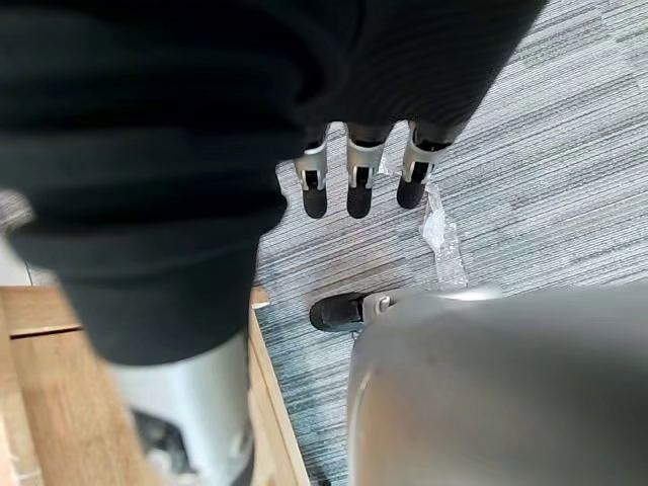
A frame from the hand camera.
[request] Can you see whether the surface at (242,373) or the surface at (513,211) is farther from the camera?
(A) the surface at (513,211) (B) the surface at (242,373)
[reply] (A) the surface at (513,211)
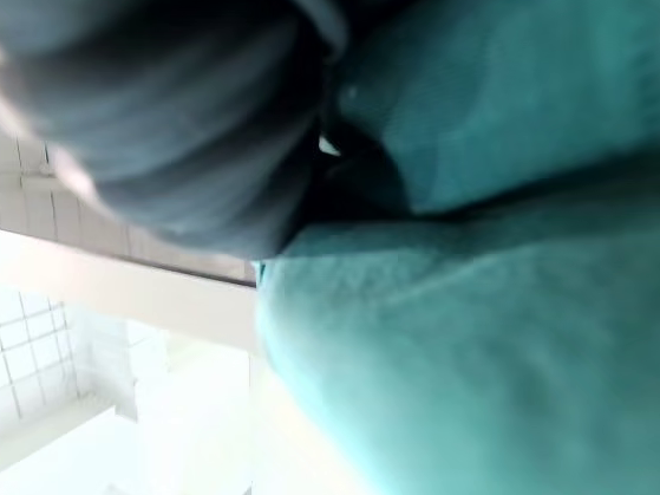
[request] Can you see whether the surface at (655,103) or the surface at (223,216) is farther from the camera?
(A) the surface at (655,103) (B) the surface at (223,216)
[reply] (B) the surface at (223,216)
